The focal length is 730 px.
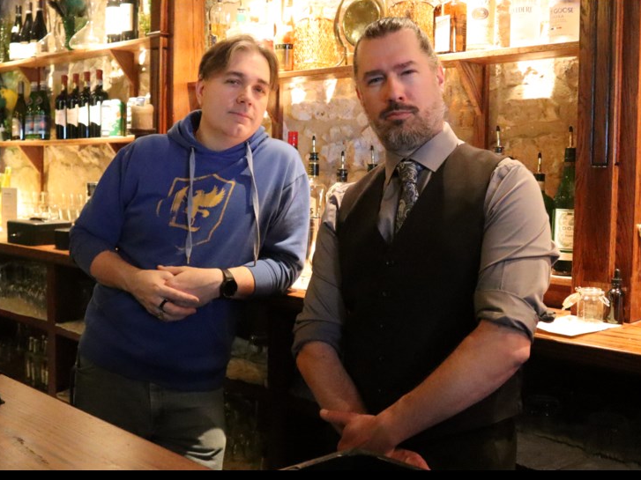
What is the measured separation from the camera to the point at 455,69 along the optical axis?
100 inches

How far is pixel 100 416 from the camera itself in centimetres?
207

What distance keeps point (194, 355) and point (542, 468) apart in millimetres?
953

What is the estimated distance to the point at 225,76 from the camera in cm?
205

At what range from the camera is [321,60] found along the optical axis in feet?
9.10

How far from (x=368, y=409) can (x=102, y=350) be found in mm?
855

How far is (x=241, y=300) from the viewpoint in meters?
2.14

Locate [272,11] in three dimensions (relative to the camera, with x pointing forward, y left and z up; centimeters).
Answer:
(320, 22, 101)

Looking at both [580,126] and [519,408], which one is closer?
[519,408]

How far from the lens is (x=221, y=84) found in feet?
6.74

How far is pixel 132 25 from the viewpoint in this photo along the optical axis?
3.64m

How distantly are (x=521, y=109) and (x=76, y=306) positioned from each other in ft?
6.93

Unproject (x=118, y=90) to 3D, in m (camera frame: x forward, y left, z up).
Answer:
(4.12, 1.16, 0.86)

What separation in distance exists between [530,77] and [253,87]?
0.94 m

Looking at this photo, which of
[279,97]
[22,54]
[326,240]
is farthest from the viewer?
[22,54]

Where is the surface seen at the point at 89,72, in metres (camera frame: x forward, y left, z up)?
(4.05, 1.30, 0.95)

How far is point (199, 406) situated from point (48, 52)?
2.98 meters

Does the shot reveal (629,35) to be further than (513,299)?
Yes

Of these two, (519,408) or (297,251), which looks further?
(297,251)

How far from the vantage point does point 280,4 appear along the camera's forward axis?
125 inches

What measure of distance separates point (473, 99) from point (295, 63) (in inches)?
30.8

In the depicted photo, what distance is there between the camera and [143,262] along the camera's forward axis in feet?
6.76

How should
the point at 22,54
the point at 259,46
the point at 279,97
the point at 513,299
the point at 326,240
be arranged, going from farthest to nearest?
the point at 22,54 > the point at 279,97 > the point at 259,46 > the point at 326,240 > the point at 513,299
